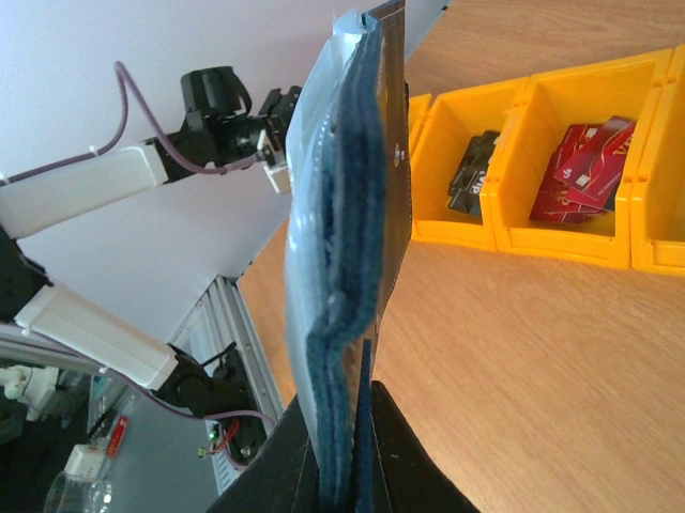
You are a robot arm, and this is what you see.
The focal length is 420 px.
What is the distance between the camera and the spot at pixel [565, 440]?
About 351 mm.
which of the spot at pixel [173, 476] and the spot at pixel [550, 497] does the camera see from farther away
The spot at pixel [173, 476].
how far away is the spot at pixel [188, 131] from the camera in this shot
About 529 mm.
